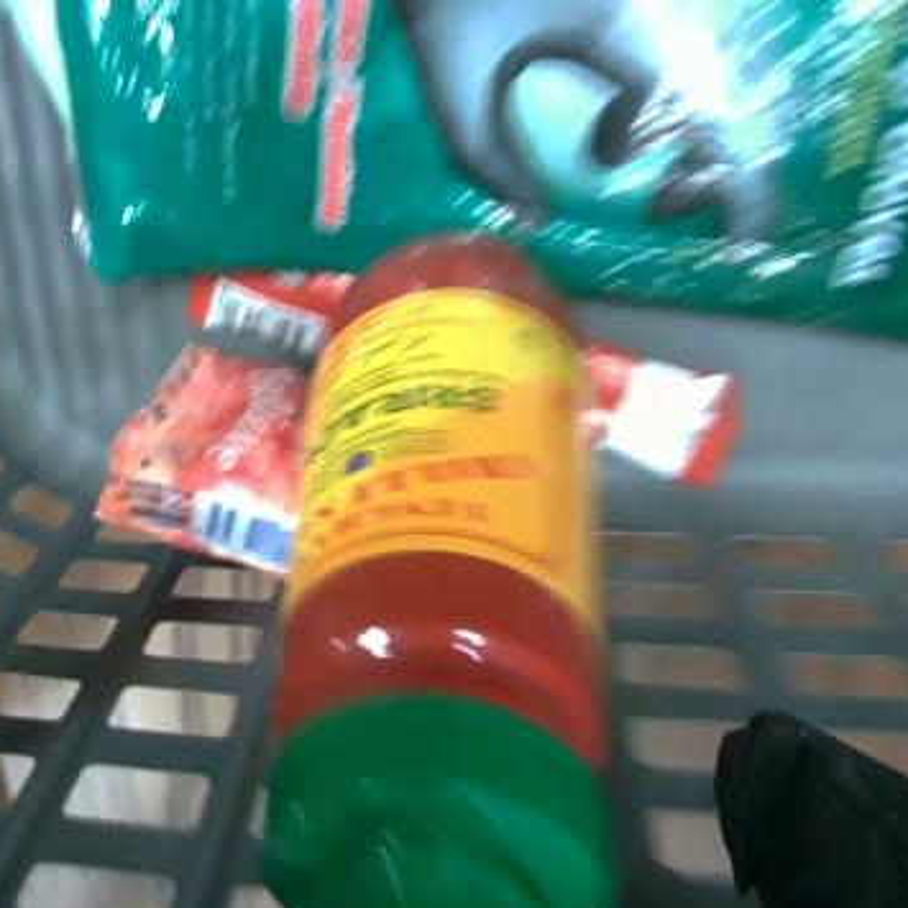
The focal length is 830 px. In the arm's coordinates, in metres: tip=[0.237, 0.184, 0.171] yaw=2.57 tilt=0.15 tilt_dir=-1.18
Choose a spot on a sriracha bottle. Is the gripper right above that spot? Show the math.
Sriracha bottle: pixel (438, 804)
Going straight down, the gripper lands at: (362, 641)
Offset right in the image ≈ 0.012 m
Offset up in the image ≈ -0.009 m
Image right, in the arm's axes = (cos(yaw), sin(yaw)) = (cos(2.57), sin(2.57)) = (-0.841, 0.541)
Image up, in the arm's axes = (-sin(yaw), cos(yaw)) = (-0.541, -0.841)
Move = offset right × image right + offset up × image up = 0.012 × (-0.841, 0.541) + (-0.009) × (-0.541, -0.841) = (-0.005, 0.014) m
New position = tip + move = (0.237, 0.184) + (-0.005, 0.014) = (0.232, 0.198) m
Distance to move = √((-0.005)² + 0.014²) = 0.015 m
Lined up (within 0.02 m)? 0.015 < 0.02, so yes
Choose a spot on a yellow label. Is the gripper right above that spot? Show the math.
Yellow label: pixel (443, 436)
Going straight down, the gripper lands at: (362, 641)
Offset right in the image ≈ 0.010 m
Offset up in the image ≈ 0.018 m
Image right, in the arm's axes = (cos(yaw), sin(yaw)) = (cos(2.57), sin(2.57)) = (-0.841, 0.541)
Image up, in the arm's axes = (-sin(yaw), cos(yaw)) = (-0.541, -0.841)
Move = offset right × image right + offset up × image up = 0.010 × (-0.841, 0.541) + 0.018 × (-0.541, -0.841) = (-0.018, -0.010) m
New position = tip + move = (0.237, 0.184) + (-0.018, -0.010) = (0.219, 0.174) m
Distance to move = √((-0.018)² + (-0.010)²) = 0.021 m
Lined up (within 0.02 m)? 0.021 ≥ 0.02, so no
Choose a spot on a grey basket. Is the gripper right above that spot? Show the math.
Grey basket: pixel (899, 589)
Going straight down, the gripper lands at: (362, 641)
Offset right in the image ≈ 0.127 m
Offset up in the image ≈ -0.038 m (measured parallel to the ground, though from here the point appears above the landing spot)
Image right, in the arm's axes = (cos(yaw), sin(yaw)) = (cos(2.57), sin(2.57)) = (-0.841, 0.541)
Image up, in the arm's axes = (-sin(yaw), cos(yaw)) = (-0.541, -0.841)
Move = offset right × image right + offset up × image up = 0.127 × (-0.841, 0.541) + (-0.038) × (-0.541, -0.841) = (-0.086, 0.101) m
New position = tip + move = (0.237, 0.184) + (-0.086, 0.101) = (0.151, 0.285) m
Distance to move = √((-0.086)² + 0.101²) = 0.133 m
Lined up (within 0.02 m)? 0.133 ≥ 0.02, so no
